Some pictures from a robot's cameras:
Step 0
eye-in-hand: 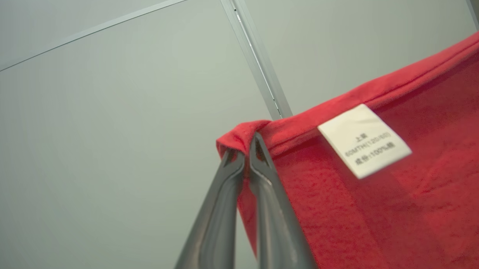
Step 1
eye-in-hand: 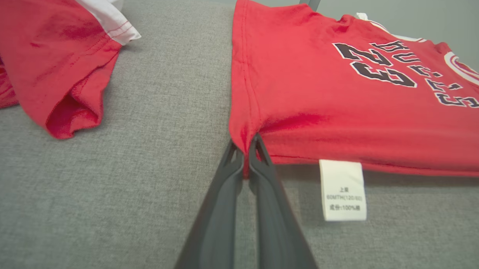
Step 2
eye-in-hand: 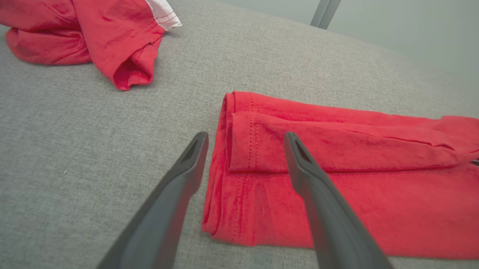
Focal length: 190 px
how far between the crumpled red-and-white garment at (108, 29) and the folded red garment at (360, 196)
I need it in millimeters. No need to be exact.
256mm.
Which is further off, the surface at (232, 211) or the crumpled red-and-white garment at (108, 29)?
The crumpled red-and-white garment at (108, 29).
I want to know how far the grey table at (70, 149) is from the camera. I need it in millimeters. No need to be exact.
130mm.
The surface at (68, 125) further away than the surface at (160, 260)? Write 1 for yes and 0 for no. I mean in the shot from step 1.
1
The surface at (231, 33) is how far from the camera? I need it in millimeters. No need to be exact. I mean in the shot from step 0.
636mm.
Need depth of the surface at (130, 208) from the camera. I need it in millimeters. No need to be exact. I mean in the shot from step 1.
110mm.
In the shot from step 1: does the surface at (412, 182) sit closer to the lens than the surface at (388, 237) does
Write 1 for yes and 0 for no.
0
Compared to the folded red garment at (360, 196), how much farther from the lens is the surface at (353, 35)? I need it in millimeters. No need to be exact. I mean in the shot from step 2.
542mm.
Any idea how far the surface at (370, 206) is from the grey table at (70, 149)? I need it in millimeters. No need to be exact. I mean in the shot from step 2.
221mm.
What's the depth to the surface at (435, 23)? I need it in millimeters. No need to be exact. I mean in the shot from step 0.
690mm.
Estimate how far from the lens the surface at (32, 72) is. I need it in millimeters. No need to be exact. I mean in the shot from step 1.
120mm.
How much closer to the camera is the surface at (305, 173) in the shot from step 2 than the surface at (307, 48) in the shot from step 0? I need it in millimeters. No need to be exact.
588mm.
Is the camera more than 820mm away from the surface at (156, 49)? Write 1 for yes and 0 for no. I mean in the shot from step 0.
0
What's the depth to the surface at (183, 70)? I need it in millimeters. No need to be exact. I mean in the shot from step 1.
178mm.
